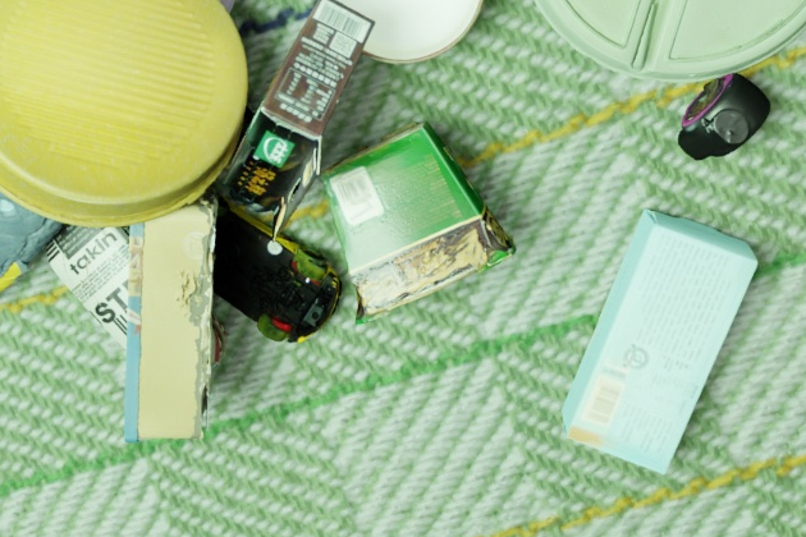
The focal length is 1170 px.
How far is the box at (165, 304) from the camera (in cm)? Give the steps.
Opposite edges: (176, 210), (169, 438)
Actual size ≈ 16.0 cm
Apparent size = √((176 − 169)² + (438 − 210)²) = 228 px
Distance = focal length × actual size / apparent size = 1170 × 16.0 / 228 = 82.1 cm
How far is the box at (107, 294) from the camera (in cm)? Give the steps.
Opposite edges: (82, 228), (216, 362)
Actual size ≈ 14.4 cm
Apparent size = √((216 − 82)² + (362 − 228)²) = 190 px
Distance = focal length × actual size / apparent size = 1170 × 14.4 / 190 = 88.7 cm
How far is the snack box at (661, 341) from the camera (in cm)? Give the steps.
Opposite edges: (704, 224), (609, 454)
Actual size ≈ 17.7 cm
Apparent size = √((704 − 609)² + (454 − 224)²) = 249 px
Distance = focal length × actual size / apparent size = 1170 × 17.7 / 249 = 83.2 cm
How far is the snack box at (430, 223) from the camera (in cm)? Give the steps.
Opposite edges: (356, 316), (514, 244)
Actual size ≈ 12.1 cm
Apparent size = √((514 − 356)² + (316 − 244)²) = 174 px
Distance = focal length × actual size / apparent size = 1170 × 12.1 / 174 = 81.4 cm
